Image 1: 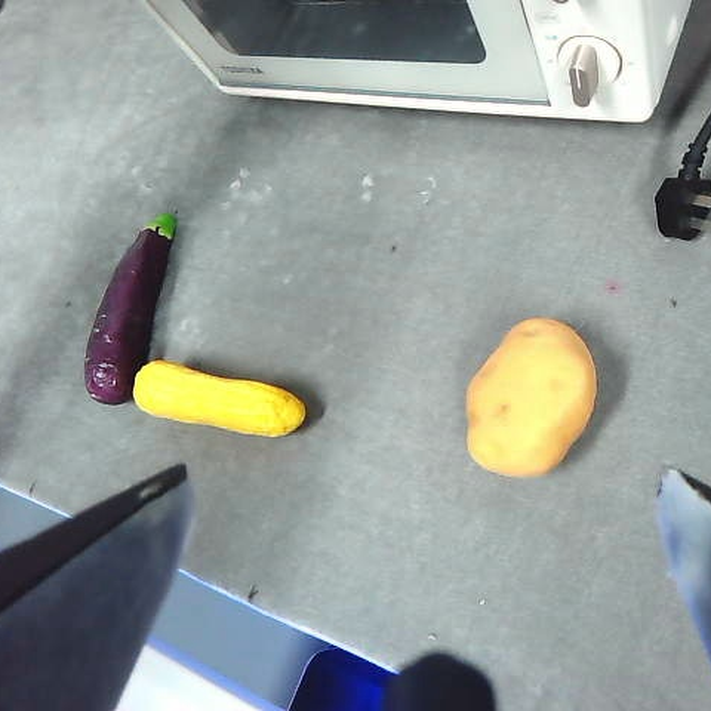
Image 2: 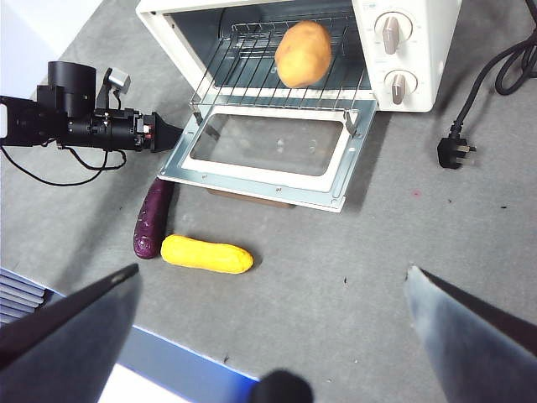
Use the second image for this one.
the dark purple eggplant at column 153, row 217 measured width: 4.6 centimetres
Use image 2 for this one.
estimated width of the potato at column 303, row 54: 6.9 centimetres
